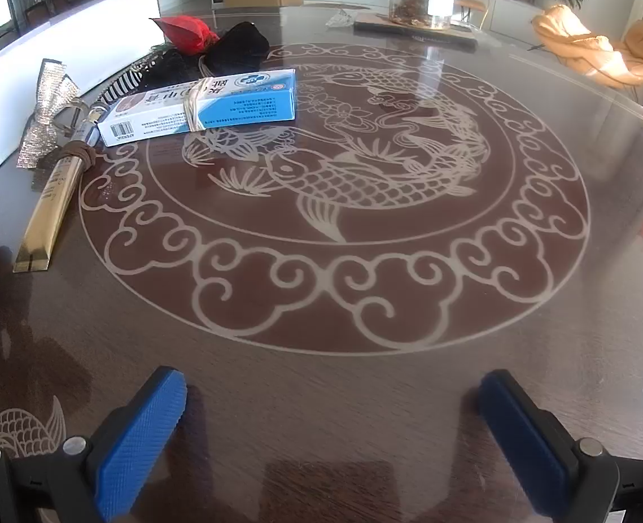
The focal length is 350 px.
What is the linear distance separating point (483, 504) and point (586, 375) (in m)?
0.069

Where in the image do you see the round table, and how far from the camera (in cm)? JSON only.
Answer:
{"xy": [381, 278], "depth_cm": 13.8}

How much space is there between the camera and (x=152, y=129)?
20.4cm

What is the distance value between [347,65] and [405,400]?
28.0cm

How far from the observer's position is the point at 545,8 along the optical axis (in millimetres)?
1596

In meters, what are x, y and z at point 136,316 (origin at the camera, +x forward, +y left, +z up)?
(0.129, 0.077, -0.022)

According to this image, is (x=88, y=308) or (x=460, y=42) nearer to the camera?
(x=88, y=308)

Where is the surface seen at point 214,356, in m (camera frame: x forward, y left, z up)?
(0.119, 0.039, -0.034)

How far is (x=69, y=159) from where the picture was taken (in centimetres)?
17.6

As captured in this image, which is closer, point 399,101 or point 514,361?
point 514,361

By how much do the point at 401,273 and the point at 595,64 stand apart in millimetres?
1844

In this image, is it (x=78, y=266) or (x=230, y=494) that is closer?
(x=230, y=494)

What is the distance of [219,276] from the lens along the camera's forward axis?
0.141m

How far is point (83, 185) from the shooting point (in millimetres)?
186

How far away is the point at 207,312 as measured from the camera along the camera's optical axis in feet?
0.427

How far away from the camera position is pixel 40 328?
124mm

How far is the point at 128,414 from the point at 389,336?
0.297 ft

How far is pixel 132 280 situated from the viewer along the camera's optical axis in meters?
0.140
